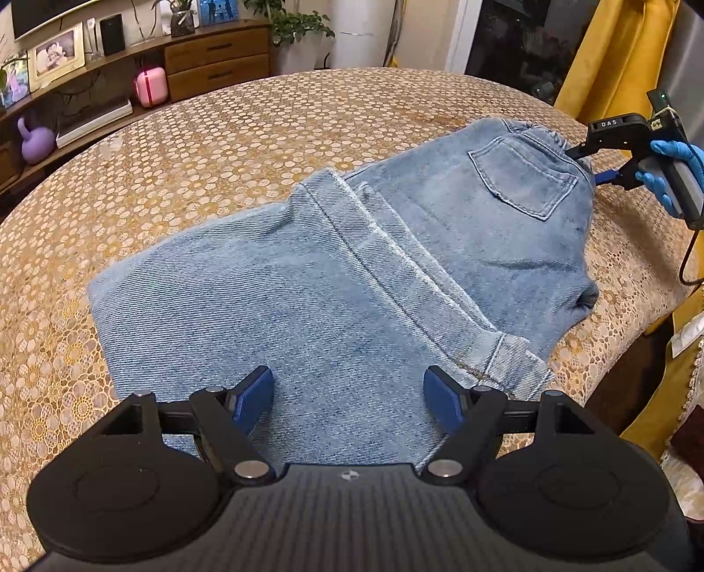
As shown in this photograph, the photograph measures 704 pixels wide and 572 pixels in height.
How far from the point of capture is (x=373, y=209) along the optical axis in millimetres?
237

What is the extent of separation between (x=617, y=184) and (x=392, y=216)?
292 millimetres

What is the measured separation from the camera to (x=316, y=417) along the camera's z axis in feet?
0.482

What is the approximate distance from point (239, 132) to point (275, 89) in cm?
17.0

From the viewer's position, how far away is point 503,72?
137.8cm

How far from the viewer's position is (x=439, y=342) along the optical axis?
7.39 inches

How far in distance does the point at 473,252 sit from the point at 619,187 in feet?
1.449

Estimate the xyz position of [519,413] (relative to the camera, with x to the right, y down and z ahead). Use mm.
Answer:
(51, 36, 85)

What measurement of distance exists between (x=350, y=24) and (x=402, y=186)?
1.599 metres

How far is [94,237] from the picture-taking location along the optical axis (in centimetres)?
23.6

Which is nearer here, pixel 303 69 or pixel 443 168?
pixel 443 168

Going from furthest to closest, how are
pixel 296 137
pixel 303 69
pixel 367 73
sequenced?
1. pixel 303 69
2. pixel 367 73
3. pixel 296 137

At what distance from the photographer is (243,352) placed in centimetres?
15.9

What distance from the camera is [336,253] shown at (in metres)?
0.214

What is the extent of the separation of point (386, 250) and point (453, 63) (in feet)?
5.657

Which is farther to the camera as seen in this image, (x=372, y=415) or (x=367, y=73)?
(x=367, y=73)

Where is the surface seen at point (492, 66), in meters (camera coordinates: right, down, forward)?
(0.776, -1.229, 1.359)

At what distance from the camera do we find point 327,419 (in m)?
0.147

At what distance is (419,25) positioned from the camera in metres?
1.346

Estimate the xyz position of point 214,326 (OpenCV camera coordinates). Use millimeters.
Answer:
(-71, 18, 163)

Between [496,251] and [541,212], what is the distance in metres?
0.090

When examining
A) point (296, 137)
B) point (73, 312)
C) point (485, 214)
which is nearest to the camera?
point (73, 312)

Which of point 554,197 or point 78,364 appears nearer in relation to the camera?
point 78,364
